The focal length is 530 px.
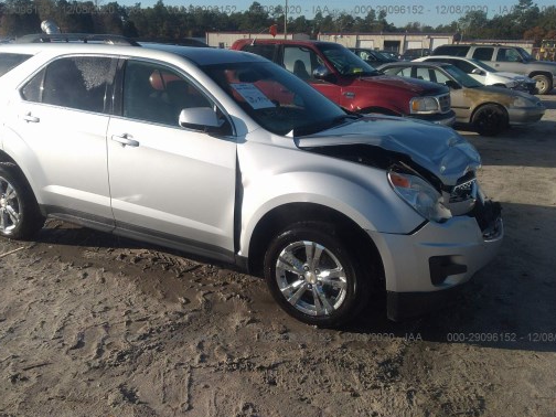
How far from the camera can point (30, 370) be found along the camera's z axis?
125 inches

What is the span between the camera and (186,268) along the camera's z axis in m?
4.66

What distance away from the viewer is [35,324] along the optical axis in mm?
3687

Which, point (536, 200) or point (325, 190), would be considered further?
point (536, 200)

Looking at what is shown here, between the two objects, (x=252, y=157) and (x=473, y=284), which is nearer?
(x=252, y=157)

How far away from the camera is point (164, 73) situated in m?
4.18

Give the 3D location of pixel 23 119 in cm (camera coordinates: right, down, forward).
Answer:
(-227, -79, 467)

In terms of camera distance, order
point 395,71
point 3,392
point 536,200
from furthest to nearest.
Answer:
point 395,71 > point 536,200 > point 3,392

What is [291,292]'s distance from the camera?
376cm

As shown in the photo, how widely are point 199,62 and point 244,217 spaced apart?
1333mm

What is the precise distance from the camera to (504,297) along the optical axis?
13.9 feet

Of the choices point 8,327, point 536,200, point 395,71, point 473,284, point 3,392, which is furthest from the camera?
point 395,71

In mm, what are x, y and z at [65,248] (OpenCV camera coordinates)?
(-2046, 388, 5069)

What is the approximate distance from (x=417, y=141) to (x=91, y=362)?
9.01 feet

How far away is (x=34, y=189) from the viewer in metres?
4.76

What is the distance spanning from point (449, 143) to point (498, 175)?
4.25 m

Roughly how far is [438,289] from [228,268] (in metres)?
1.56

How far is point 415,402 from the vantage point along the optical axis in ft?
10.00

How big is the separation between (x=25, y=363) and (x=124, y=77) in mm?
2297

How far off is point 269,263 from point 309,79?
5787mm

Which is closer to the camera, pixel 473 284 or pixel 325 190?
pixel 325 190

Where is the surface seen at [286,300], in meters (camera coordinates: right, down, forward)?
(0.06, 0.65, 3.78)

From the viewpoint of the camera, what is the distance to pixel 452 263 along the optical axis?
345 cm
